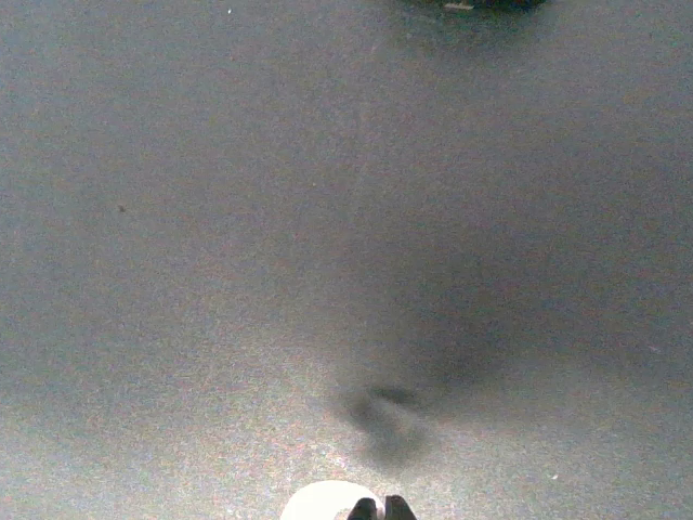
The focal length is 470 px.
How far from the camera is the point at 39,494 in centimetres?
16.4

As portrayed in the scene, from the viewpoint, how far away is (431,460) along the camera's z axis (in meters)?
0.137

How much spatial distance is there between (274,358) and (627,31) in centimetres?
13.8

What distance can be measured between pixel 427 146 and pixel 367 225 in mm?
29

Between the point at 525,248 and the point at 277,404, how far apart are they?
88 millimetres

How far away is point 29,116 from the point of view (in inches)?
6.40

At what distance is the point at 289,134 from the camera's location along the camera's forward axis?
14.4 cm

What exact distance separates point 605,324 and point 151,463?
0.484 feet

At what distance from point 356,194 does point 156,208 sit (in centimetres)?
6.6

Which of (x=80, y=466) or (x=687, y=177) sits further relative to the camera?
(x=80, y=466)

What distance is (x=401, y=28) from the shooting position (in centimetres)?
13.7

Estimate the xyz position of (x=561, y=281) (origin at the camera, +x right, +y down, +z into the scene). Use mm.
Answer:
(61, 6, 129)

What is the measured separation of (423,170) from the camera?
0.446 ft

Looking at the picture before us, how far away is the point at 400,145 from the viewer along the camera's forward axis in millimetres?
137

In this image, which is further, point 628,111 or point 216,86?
point 216,86

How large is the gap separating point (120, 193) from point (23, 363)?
0.226 ft

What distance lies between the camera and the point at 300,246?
0.144 metres

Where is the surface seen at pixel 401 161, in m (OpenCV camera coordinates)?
(0.016, -0.029, 0.137)

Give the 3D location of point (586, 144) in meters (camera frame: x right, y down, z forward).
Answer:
(0.067, -0.032, 0.127)

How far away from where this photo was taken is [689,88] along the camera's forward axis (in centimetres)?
12.1

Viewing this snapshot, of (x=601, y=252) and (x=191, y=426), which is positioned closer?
(x=601, y=252)
